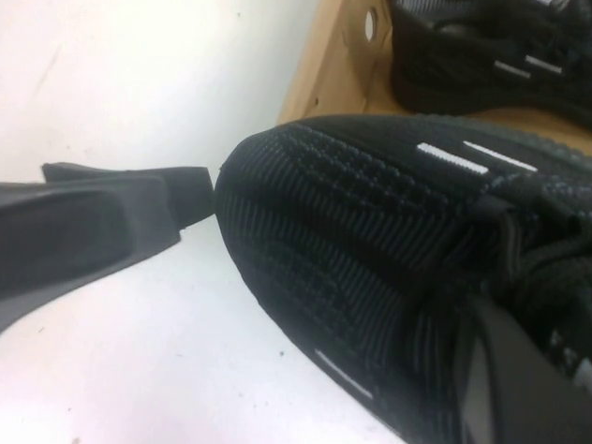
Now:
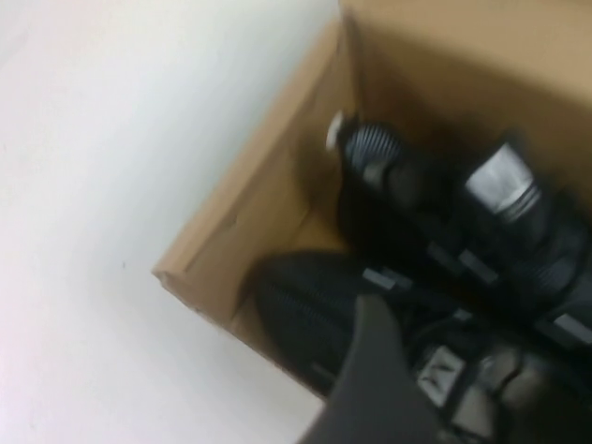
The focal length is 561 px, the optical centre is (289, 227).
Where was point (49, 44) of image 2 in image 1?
[65, 52]
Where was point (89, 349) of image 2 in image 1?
[205, 282]
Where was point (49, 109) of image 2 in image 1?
[87, 104]
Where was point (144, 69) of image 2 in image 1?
[163, 41]
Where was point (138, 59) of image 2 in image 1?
[153, 35]
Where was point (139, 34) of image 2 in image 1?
[146, 14]
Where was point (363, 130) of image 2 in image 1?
out of view
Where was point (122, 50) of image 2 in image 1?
[135, 33]
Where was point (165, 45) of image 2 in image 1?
[174, 15]
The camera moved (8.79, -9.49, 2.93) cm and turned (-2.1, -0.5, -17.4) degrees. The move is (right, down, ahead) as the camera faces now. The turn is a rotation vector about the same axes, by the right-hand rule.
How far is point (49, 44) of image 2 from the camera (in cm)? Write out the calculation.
Match in image 1: (65, 52)
Lens distortion: small
With the camera's turn undone = (65, 52) rotated by (2.1, 0.5, 17.4) degrees = (134, -29)
Shift in x = 134 - 49 = 85 px
Pixels from centre = 134 - 289 = -155 px
Depth = (focal length * move right - pixels from centre * move ahead) / shift = (561 * 8.79 - (-155) * 2.93) / 85 = (4931.19 - (-454.15)) / 85 = 5385.34 / 85 = 63.4 cm
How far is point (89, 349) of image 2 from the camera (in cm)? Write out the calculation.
Match in image 1: (205, 282)
Lens distortion: small
With the camera's turn undone = (205, 282) rotated by (2.1, 0.5, 17.4) degrees = (201, 235)
Shift in y = 235 - 349 = -114 px
Pixels from centre = 235 - 227 = 8 px
Depth = (focal length * move down - pixels from centre * move ahead) / shift = (561 * (-9.49) - 8 * 2.93) / (-114) = (-5323.89 - 23.44) / (-114) = -5347.33 / (-114) = 46.9 cm
